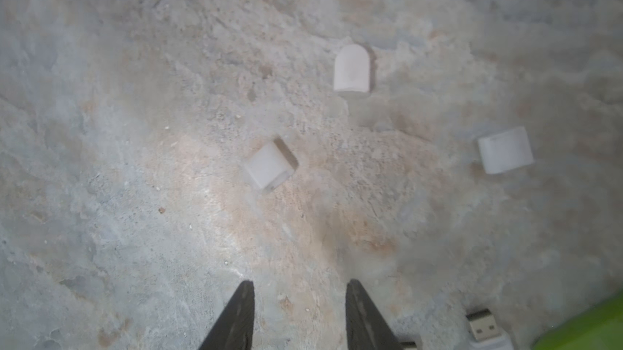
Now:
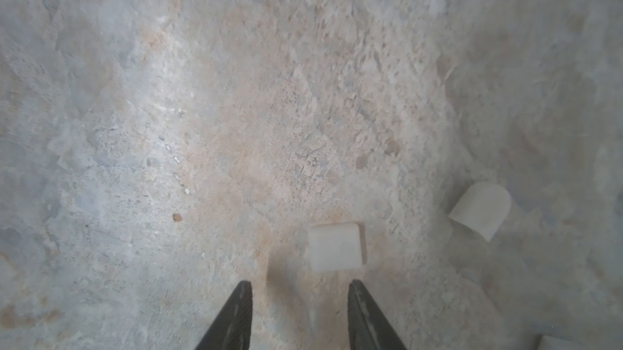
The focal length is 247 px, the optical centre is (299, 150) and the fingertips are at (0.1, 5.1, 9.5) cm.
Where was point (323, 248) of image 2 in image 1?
[261, 173]
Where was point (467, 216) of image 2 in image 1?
[340, 82]
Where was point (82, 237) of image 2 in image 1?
[116, 258]
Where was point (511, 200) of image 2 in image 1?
[367, 50]
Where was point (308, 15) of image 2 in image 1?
[163, 26]
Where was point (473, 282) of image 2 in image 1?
[389, 130]
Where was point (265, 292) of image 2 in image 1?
[245, 230]
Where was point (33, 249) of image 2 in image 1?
[95, 283]
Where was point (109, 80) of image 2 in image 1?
[81, 147]
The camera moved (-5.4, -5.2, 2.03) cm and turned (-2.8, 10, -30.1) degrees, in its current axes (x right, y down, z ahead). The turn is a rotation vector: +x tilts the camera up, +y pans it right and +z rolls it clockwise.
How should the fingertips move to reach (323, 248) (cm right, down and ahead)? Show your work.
Same point in image 1: (261, 173)
Lens distortion: small
With the camera's turn undone = (261, 173) rotated by (2.8, -10, 30.1) degrees = (214, 128)
Disparity in y = 128 - 248 = -120 px
Pixels from centre = 128 - 150 = -22 px
Depth = (focal length · move down - pixels from centre · move ahead) / disparity = (247 · (-5.2) - (-22) · 2.03) / (-120) = (-1284.4 - (-44.66)) / (-120) = -1239.74 / (-120) = 10.3 cm
Right of the camera ≈ 1.0 cm
Down from the camera ≈ 3.8 cm
Offset = (right, down, depth) - fingertips = (1.0, 3.8, 10.3) - (0.1, 5.1, 9.5) = (0.9, -1.3, 0.8) cm
Between the fingers? maybe
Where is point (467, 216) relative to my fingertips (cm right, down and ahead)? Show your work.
Same point in image 1: (340, 82)
Lens distortion: small
With the camera's turn undone = (340, 82) rotated by (2.8, -10, 30.1) degrees = (330, 90)
Disparity in x = 330 - 467 = -137 px
Pixels from centre = 330 - 299 = 31 px
Depth = (focal length · move right - pixels from centre · move ahead) / disparity = (247 · (-5.4) - 31 · 2.03) / (-137) = (-1333.8 - 62.93) / (-137) = -1396.73 / (-137) = 10.2 cm
Right of the camera ≈ 7.0 cm
Down from the camera ≈ 2.5 cm
Offset = (right, down, depth) - fingertips = (7.0, 2.5, 10.2) - (0.1, 5.1, 9.5) = (6.9, -2.6, 0.7) cm
Between the fingers? no
